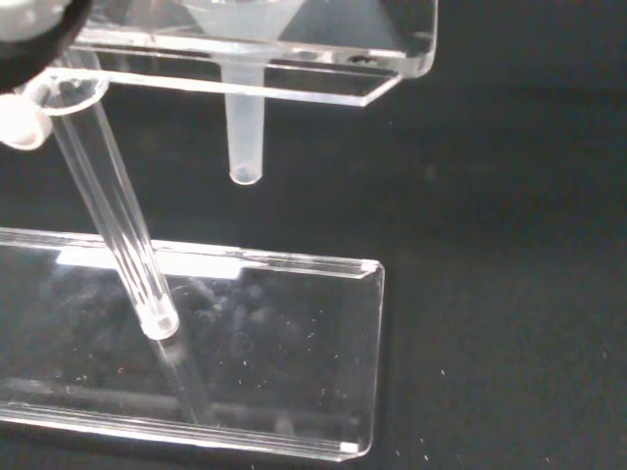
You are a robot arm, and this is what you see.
[request] Range to the shelf @ (323, 73)? Give it in cm. Return JSON.
[reply] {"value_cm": 11.4}
[request] What's the camera depth reading for the base plate @ (244, 392)? Give it in cm. Return JSON.
[reply] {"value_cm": 25.8}
[request] dist the shelf @ (323, 73) to the base plate @ (244, 392)? Give it in cm. Return JSON.
[reply] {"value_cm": 17.7}
[request] Please report the distance between the lens and pixel (124, 33). Give it in cm. Return JSON.
[reply] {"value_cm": 11.5}
[request] How much is the distance from pixel (135, 48) to pixel (105, 198)? Give it in cm. Return JSON.
[reply] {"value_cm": 9.4}
[request] Find the depth of pixel (255, 372). Give it in cm. Return JSON.
[reply] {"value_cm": 26.3}
[request] Tell me: pixel (510, 229) or pixel (135, 48), which is nearer the camera? Return JSON.
[reply] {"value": "pixel (135, 48)"}
